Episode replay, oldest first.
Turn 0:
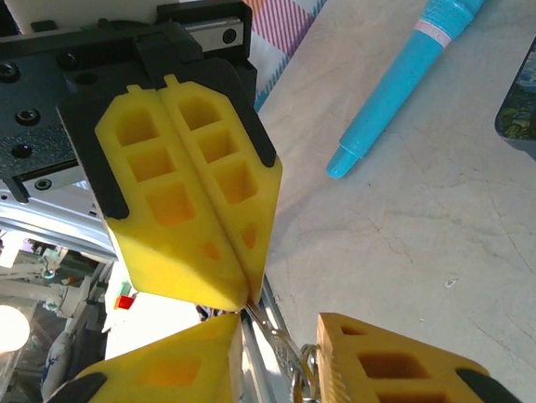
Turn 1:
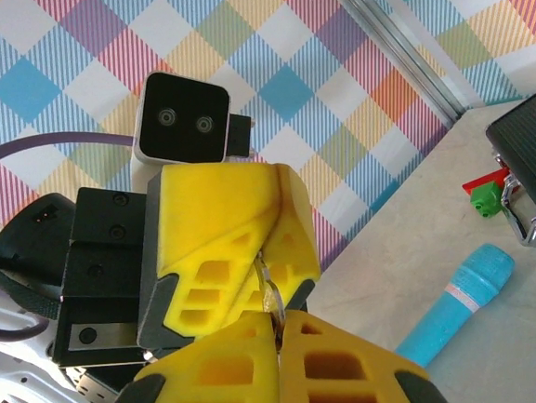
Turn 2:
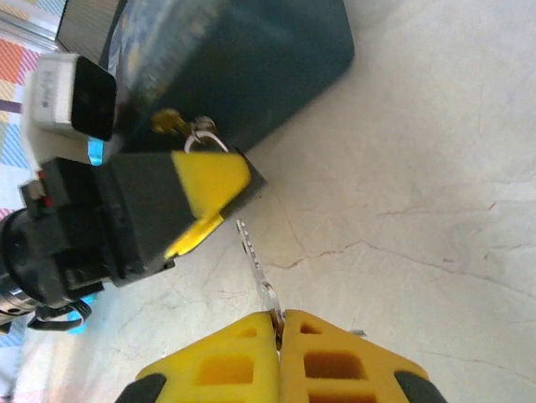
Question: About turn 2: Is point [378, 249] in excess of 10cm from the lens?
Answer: Yes.

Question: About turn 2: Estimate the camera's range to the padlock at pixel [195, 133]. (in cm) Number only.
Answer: 19.6

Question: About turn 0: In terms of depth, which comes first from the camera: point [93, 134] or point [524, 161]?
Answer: point [93, 134]

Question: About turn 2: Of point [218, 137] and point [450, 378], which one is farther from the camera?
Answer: point [218, 137]

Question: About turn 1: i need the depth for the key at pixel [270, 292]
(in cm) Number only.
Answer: 9.0

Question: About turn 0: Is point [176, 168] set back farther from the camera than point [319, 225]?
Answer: No.

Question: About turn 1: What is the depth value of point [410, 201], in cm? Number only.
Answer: 66.3

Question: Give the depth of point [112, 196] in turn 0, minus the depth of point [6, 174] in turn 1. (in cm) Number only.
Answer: -59.0

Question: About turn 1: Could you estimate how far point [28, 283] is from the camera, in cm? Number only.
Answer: 20.2

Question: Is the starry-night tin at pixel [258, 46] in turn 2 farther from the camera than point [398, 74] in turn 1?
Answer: No.

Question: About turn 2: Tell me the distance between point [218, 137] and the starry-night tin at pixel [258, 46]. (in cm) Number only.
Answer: 5.9

